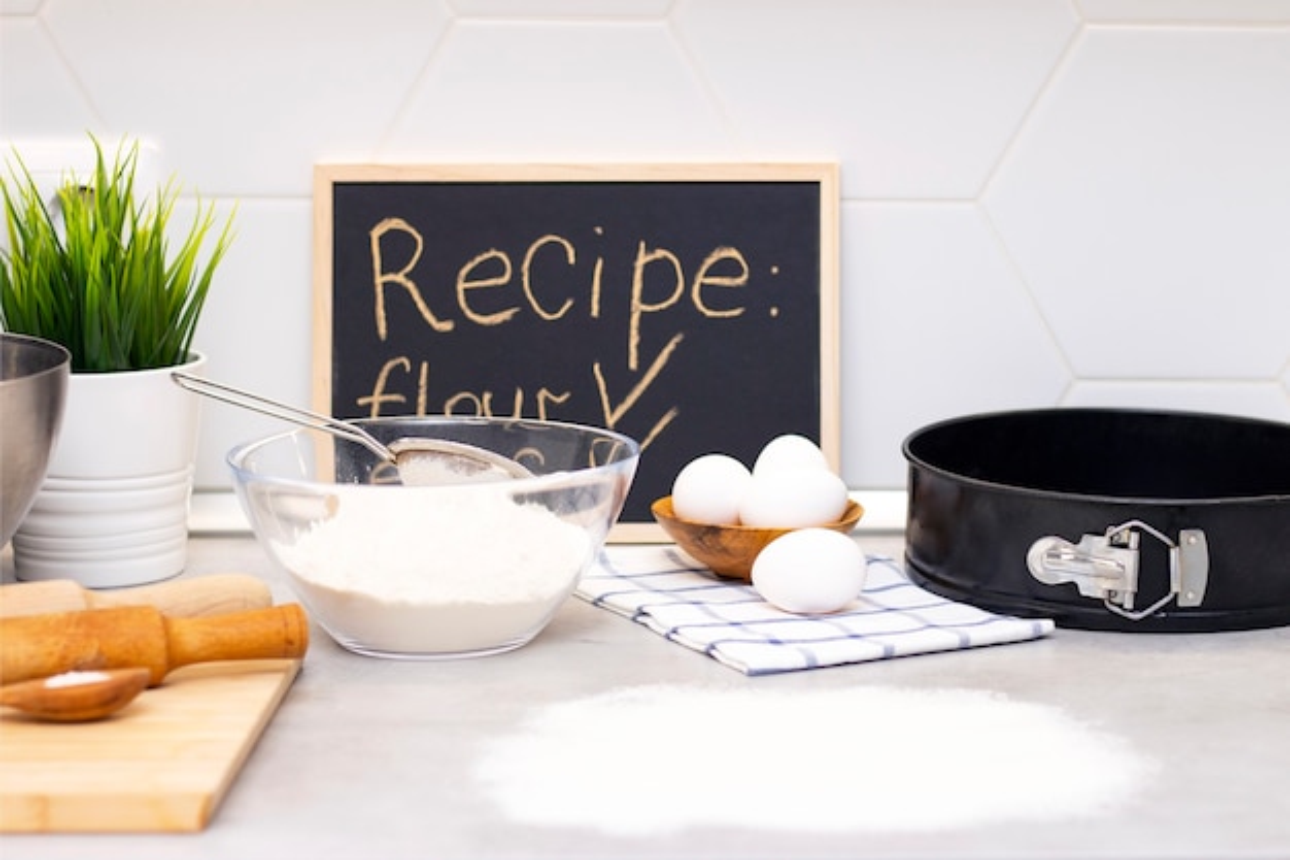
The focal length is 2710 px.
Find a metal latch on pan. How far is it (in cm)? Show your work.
Location: (1122, 566)
Edges: (1027, 561), (1208, 570)
Apparent size = sqrt((1208 - 1027)^2 + (570 - 561)^2) = 181 px
Physical size: about 9.3 cm
Distance from the camera = focal length * physical size / apparent size = 2710 * 9.3 / 181 = 139.2 cm
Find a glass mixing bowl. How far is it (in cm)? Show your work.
Location: (435, 533)
Edges: (258, 537), (617, 516)
Apparent size = sqrt((617 - 258)^2 + (537 - 516)^2) = 360 px
Physical size: about 18.0 cm
Distance from the camera = focal length * physical size / apparent size = 2710 * 18.0 / 360 = 135.5 cm
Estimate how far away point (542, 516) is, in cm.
135.7
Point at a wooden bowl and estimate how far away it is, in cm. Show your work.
Location: (730, 539)
Edges: (672, 539), (854, 526)
Apparent size = sqrt((854 - 672)^2 + (539 - 526)^2) = 182 px
Physical size: about 10.0 cm
Distance from the camera = focal length * physical size / apparent size = 2710 * 10.0 / 182 = 148.9 cm
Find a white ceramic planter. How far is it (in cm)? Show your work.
Location: (116, 483)
Edges: (77, 580), (163, 368)
Apparent size = sqrt((163 - 77)^2 + (580 - 368)^2) = 229 px
Physical size: about 12.5 cm
Distance from the camera = focal length * physical size / apparent size = 2710 * 12.5 / 229 = 147.9 cm
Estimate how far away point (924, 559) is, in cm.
147.5
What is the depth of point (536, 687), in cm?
133.4
